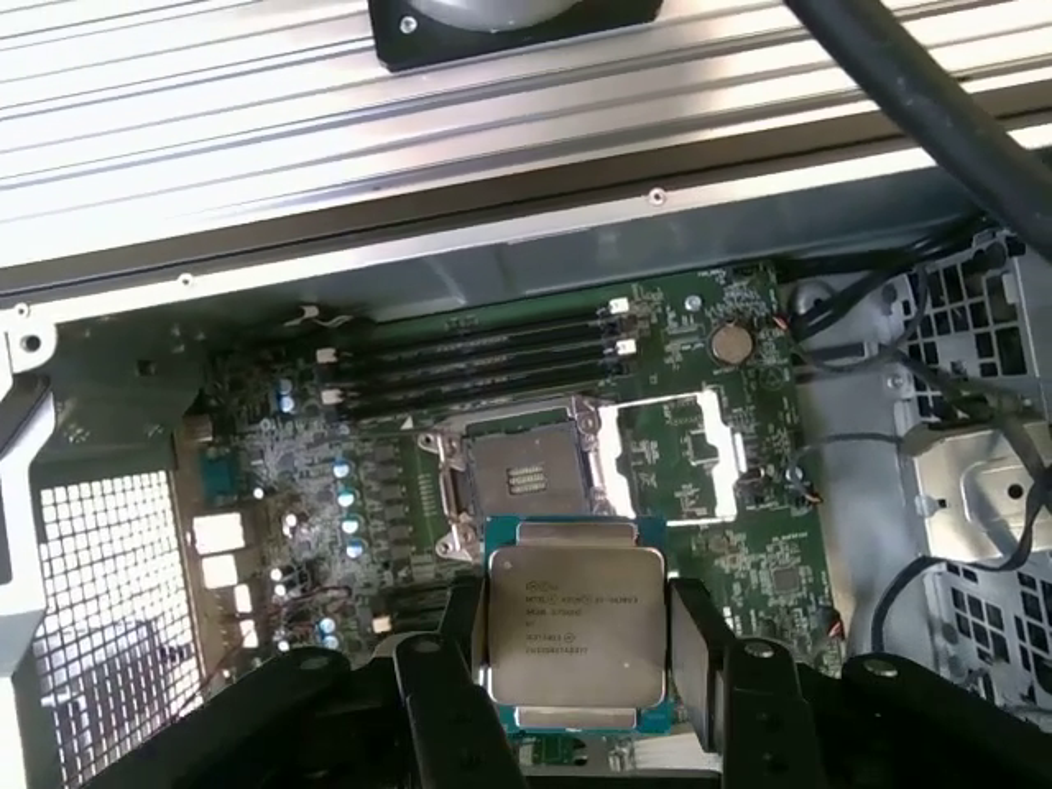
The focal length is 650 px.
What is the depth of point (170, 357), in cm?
27.1
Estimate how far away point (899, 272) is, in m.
0.330
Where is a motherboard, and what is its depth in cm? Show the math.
Location: (630, 398)
Endpoints: (266, 517), (789, 467)
Span in the image = √((789 - 266)² + (517 - 467)²) = 525 px
Actual span ≈ 27.0 cm
Distance = focal length · actual span / span in the image = 650 · 27.0 / 525 = 33.4 cm
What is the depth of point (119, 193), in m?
0.363
